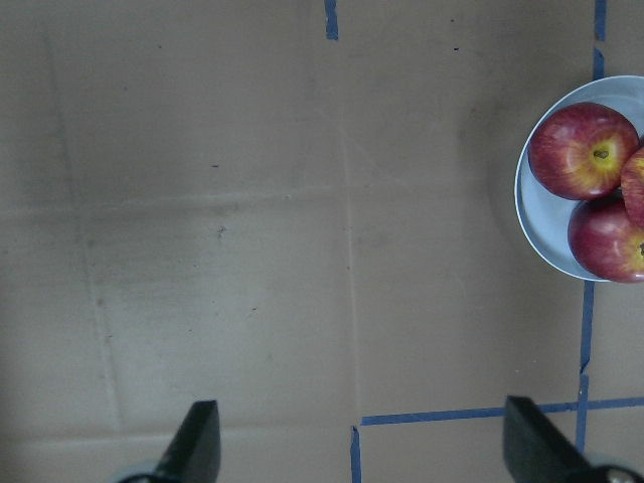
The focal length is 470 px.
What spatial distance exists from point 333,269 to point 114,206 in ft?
0.70

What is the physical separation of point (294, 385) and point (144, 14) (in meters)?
0.37

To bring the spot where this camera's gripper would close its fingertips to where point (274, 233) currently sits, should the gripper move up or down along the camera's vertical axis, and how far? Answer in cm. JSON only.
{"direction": "up", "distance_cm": 6.4}

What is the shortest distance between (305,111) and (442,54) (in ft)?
0.43

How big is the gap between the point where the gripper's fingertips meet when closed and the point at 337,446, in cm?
36.0

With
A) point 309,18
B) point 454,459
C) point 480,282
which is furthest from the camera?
point 454,459

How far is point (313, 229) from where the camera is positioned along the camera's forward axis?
44.1 centimetres

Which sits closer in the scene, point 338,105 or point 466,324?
point 338,105

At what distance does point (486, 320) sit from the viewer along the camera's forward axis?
18.13 inches

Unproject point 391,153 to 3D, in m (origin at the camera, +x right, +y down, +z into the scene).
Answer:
(0.059, -0.078, 0.429)

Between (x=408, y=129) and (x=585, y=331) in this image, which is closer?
(x=408, y=129)

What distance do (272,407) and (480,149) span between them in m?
0.33

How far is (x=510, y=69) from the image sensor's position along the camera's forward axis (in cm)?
41.6

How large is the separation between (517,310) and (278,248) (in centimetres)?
24.3

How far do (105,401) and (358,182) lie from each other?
337 mm

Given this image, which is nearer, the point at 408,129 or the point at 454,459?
the point at 408,129

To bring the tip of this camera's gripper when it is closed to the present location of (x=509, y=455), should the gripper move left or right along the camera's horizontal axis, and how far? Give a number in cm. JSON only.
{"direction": "right", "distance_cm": 4.5}

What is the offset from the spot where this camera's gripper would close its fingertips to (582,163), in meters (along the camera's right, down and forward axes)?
(0.187, -0.118, 0.202)

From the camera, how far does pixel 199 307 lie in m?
0.45

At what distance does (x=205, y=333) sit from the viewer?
1.501ft

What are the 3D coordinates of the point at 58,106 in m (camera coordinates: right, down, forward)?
(-0.242, -0.119, 0.416)

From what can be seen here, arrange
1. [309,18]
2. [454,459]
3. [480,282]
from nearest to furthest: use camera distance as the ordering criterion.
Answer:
[309,18]
[480,282]
[454,459]

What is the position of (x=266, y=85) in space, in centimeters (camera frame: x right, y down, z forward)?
(-5.5, -13.7, 41.6)

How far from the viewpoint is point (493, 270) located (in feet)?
1.48

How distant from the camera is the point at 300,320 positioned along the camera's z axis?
0.46 meters

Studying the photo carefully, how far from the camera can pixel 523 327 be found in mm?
463

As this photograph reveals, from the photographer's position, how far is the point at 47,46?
0.41 meters
